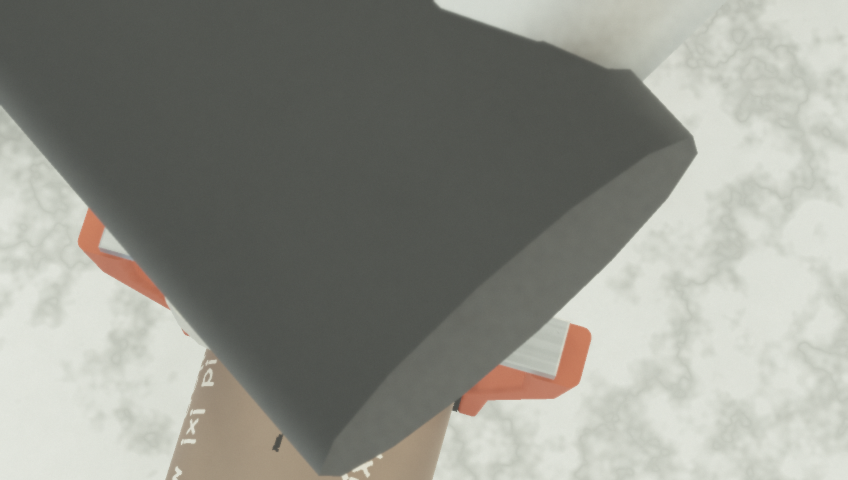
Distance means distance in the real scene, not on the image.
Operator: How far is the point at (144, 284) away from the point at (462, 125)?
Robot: ~238 millimeters
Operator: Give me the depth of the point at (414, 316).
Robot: ~377 millimeters
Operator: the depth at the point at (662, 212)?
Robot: ~847 millimeters
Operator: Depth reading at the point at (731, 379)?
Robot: ~830 millimeters
